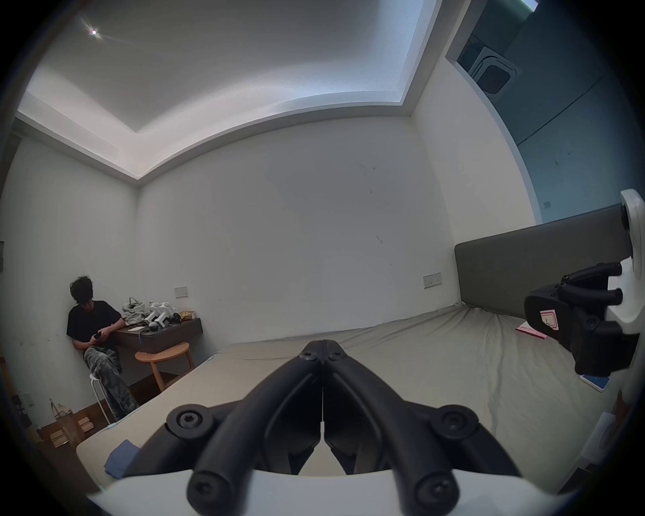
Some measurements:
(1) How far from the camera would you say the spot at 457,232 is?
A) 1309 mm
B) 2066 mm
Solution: A) 1309 mm
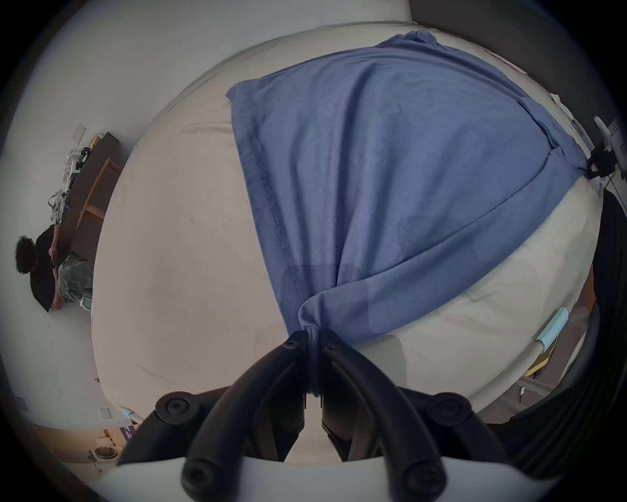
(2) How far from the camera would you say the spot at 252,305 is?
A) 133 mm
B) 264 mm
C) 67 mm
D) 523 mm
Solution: A) 133 mm
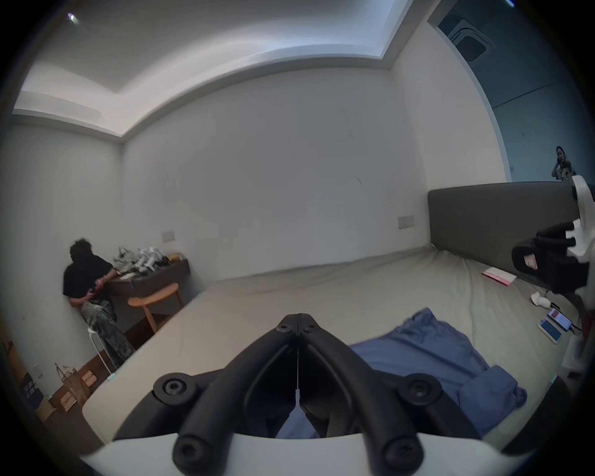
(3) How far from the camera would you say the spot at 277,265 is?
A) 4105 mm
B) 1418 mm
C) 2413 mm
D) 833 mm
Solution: B) 1418 mm
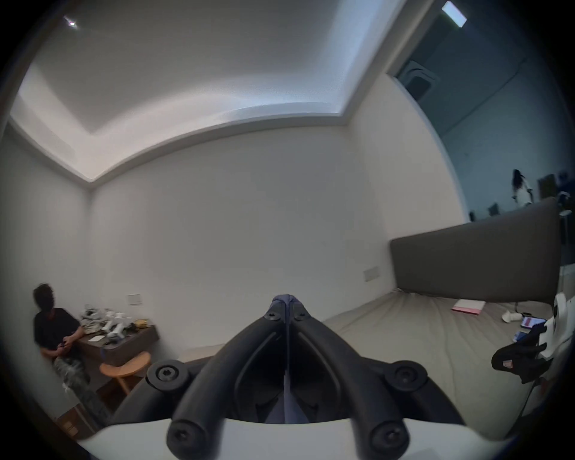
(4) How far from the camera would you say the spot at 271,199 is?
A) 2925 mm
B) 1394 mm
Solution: B) 1394 mm
